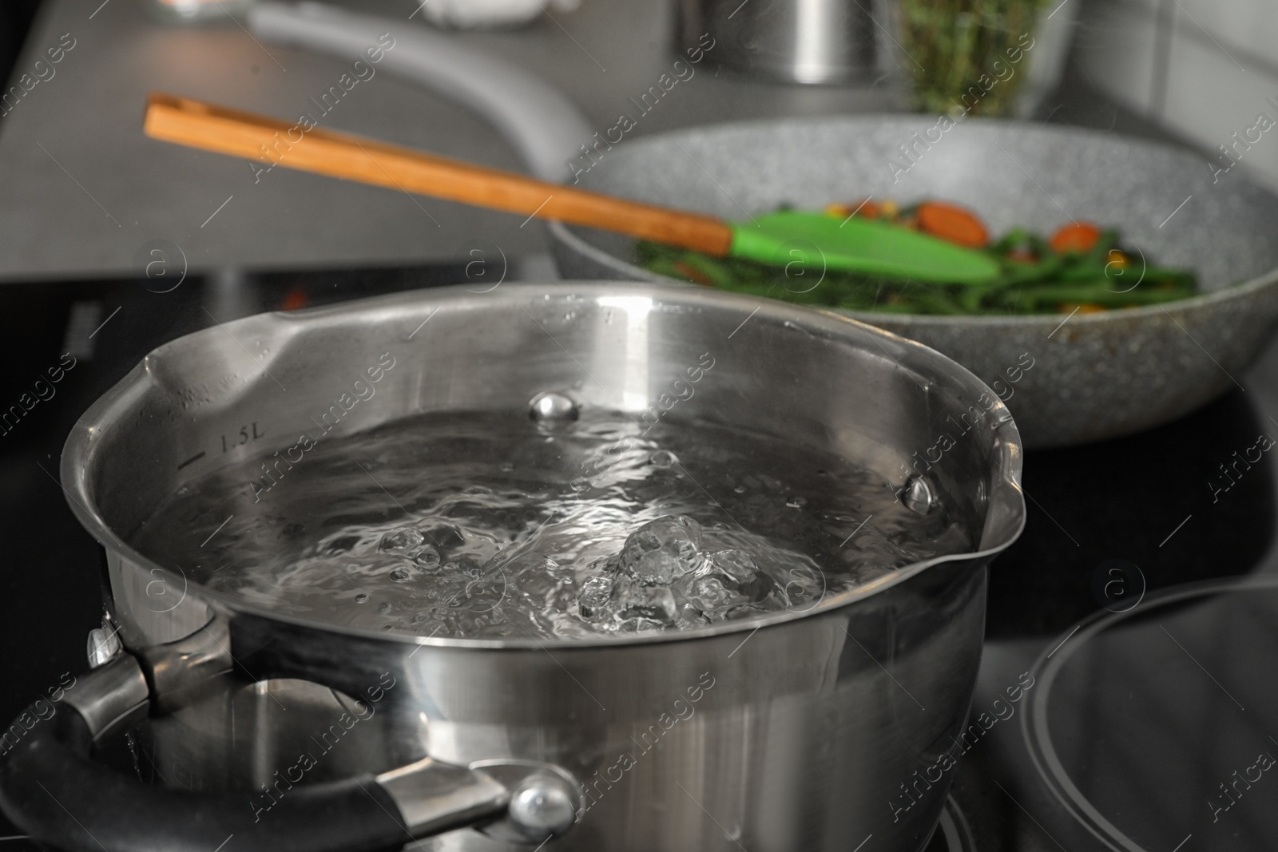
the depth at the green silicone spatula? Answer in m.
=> 0.596
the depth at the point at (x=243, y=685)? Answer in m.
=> 0.363
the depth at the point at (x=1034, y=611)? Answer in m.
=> 0.524
